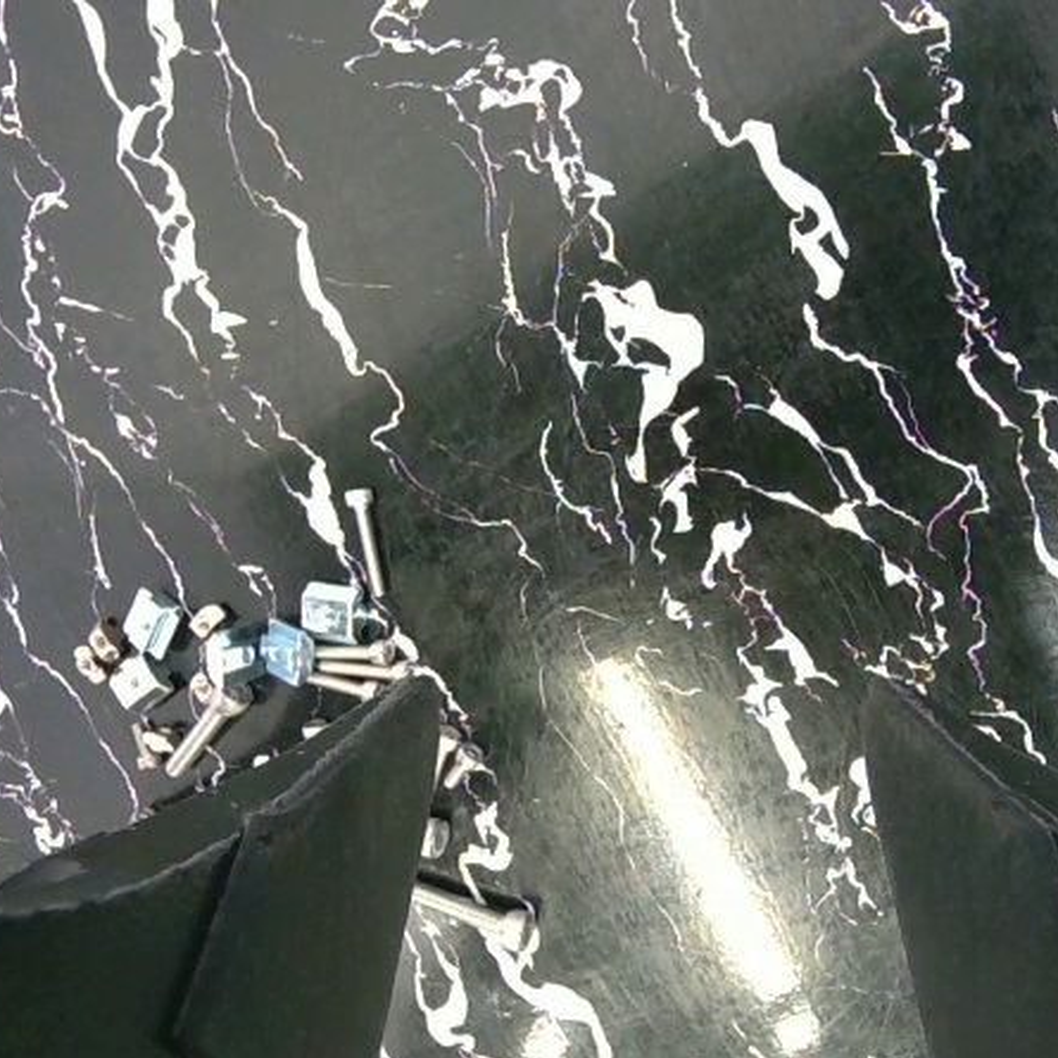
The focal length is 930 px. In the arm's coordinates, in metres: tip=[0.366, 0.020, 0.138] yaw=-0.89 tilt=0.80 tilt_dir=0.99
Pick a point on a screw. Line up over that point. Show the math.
Screw: at (360, 498)
Spot straight below the gripper: (784, 598)
Error right in the image ≈ -0.136 m
Error up in the image ≈ 0.029 m
Image right, in the arm's axes = (cos(yaw), sin(yaw)) = (cos(-0.89), sin(-0.89)) = (0.629, -0.777)
Image up, in the arm's axes = (-sin(yaw), cos(yaw)) = (0.777, 0.629)
Move = error right * image right + error up * image up = -0.136 * (0.629, -0.777) + 0.029 * (0.777, 0.629) = (-0.063, 0.124) m
Goal = tip + move = (0.366, 0.020) + (-0.063, 0.124) = (0.303, 0.144) m
Length of the move = sqrt((-0.063)^2 + 0.124^2) = 0.139 m
Lined up to begin with (within 0.02 m)? 0.139 >= 0.02, so no
